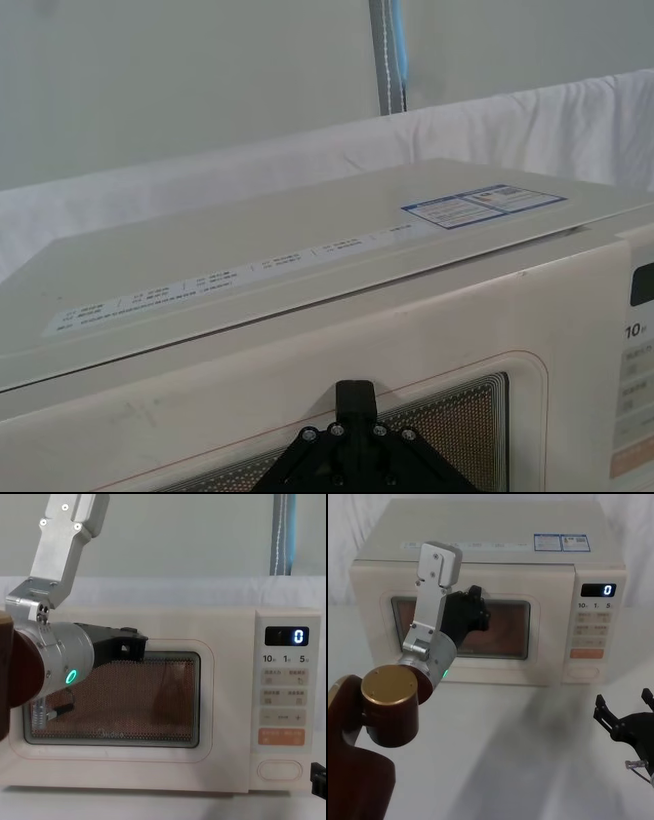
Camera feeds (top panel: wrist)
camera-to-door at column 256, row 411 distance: 17.1 cm.
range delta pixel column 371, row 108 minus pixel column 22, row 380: 59.4 cm.
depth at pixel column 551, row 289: 19.3 cm.
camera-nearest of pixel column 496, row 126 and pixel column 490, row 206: Pixel column 490, row 206.
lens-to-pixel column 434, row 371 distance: 18.5 cm.
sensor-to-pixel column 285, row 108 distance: 72.1 cm.
